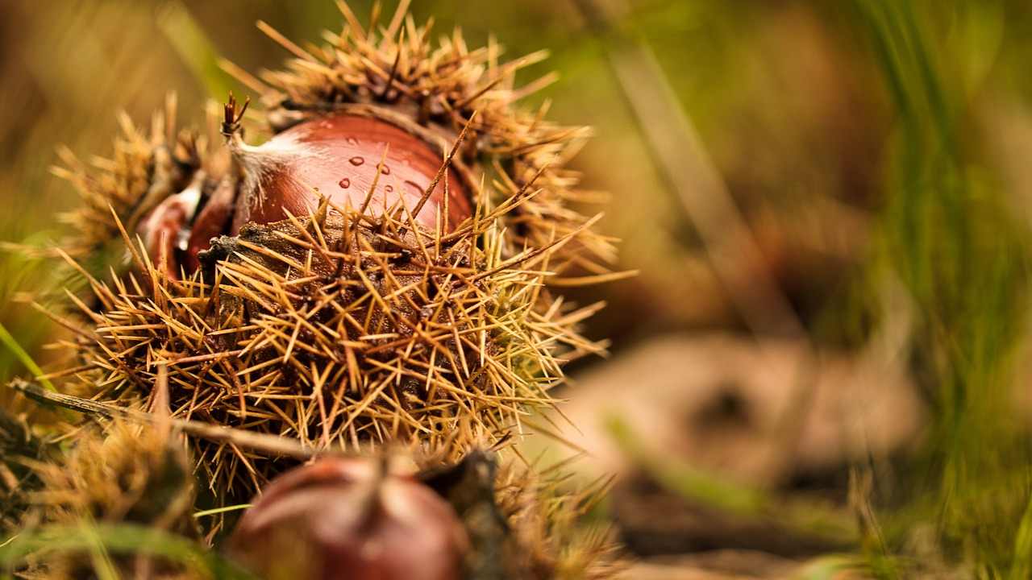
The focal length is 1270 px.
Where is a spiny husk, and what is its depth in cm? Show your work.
Position in the image: (338, 337)
Endpoints: (77, 350), (593, 308)
Size in the image = sqrt((593 - 77)^2 + (350 - 308)^2) = 518 px
Physical size: about 6.5 cm
Depth = focal length * physical size / size in the image = 1270 * 6.5 / 518 = 15.9 cm
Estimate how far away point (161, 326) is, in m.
0.16
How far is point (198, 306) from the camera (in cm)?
16.1
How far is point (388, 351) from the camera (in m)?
0.16
